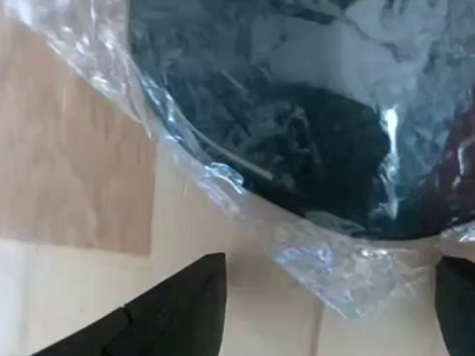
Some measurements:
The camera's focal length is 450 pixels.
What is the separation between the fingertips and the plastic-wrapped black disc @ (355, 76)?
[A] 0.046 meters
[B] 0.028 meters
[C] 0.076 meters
[A] 0.046 meters

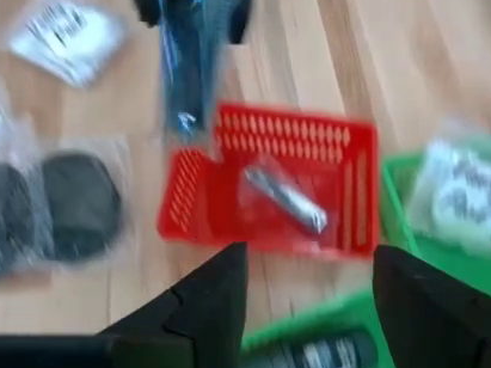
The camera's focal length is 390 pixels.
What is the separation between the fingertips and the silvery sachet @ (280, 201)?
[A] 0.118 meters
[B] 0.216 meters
[B] 0.216 meters

